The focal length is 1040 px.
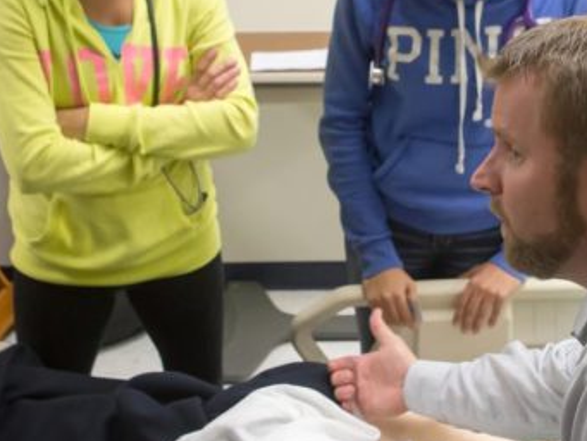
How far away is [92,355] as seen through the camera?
2119 mm

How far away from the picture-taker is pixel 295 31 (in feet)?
10.7

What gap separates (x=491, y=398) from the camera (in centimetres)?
158

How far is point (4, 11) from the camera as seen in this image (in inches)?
72.3

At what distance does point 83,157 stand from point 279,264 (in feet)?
6.05

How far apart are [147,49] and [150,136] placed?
175 millimetres

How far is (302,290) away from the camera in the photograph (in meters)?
3.67

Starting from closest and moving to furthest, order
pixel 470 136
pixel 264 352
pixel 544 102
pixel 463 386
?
pixel 544 102
pixel 463 386
pixel 470 136
pixel 264 352

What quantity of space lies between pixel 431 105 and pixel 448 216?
0.70 ft

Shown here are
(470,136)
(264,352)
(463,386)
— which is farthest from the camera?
(264,352)

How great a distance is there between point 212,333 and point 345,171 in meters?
0.46

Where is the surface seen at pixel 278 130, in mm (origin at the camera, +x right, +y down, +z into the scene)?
(-49, -296, 3421)

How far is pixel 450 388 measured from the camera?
1.61m

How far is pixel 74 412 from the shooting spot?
5.83 feet

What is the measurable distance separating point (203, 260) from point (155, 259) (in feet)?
0.36

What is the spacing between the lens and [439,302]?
1911 mm

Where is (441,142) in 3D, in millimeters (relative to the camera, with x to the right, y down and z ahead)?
(273, -144, 1909)

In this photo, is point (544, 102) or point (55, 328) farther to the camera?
point (55, 328)

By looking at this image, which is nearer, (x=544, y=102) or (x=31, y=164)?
(x=544, y=102)

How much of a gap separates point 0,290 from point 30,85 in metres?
1.61

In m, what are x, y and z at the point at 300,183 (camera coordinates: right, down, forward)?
(0.02, -0.12, 3.50)

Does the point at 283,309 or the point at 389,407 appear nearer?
the point at 389,407

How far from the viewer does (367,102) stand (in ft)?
6.37
